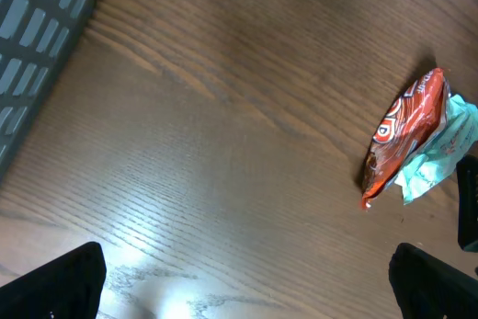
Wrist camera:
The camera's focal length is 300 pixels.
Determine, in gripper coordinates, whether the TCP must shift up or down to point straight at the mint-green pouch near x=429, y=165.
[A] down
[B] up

A

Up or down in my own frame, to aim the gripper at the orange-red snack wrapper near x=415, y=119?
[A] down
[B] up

A

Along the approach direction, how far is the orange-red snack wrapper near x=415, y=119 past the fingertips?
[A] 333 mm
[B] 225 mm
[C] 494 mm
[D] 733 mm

B

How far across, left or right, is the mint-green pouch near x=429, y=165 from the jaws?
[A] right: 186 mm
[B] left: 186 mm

A

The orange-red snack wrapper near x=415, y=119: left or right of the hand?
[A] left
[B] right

B

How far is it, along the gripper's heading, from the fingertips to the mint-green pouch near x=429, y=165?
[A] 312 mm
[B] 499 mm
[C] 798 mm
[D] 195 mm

D

